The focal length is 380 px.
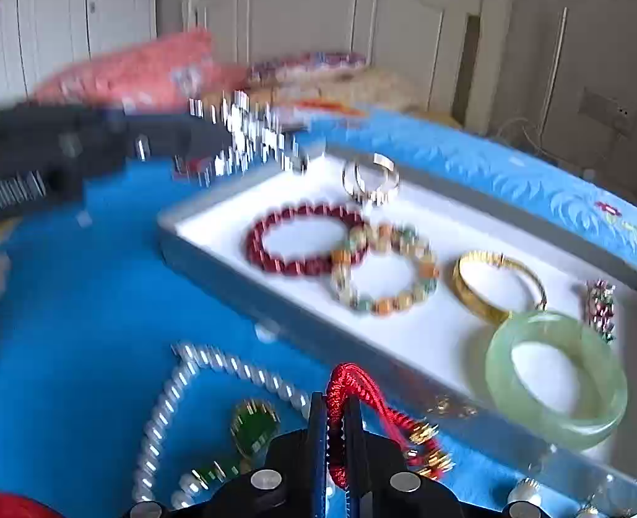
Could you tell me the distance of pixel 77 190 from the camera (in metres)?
0.091

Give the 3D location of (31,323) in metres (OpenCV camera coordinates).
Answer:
(-0.182, 0.033, 0.189)

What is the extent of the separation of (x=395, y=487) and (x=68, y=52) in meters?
2.376

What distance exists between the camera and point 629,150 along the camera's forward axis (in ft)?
2.632

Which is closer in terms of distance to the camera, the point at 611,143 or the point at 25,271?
the point at 25,271

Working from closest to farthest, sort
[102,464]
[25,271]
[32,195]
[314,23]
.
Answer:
[32,195] → [102,464] → [25,271] → [314,23]

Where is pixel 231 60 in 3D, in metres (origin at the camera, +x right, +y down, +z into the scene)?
(-0.411, -0.946, 1.599)

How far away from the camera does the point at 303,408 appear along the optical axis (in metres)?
0.152

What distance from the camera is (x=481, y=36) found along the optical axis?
36.06 inches

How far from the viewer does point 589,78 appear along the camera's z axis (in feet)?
2.618

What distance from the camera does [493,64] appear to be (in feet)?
3.091

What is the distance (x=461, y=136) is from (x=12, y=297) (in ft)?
1.707

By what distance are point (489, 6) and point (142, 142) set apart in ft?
3.760

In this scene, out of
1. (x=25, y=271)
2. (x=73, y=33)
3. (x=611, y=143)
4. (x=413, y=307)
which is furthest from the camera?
(x=73, y=33)

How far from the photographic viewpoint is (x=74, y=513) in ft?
0.344

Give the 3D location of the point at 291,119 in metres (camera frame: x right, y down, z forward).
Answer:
(-0.036, -0.185, 0.484)

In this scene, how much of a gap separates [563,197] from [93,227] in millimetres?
452

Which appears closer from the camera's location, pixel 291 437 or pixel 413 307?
pixel 291 437

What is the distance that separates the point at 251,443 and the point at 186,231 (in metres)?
0.143

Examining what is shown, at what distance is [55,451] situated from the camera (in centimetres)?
12.6

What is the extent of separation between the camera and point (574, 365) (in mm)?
166

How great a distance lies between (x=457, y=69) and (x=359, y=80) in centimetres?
31.1

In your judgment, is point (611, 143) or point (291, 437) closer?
point (291, 437)
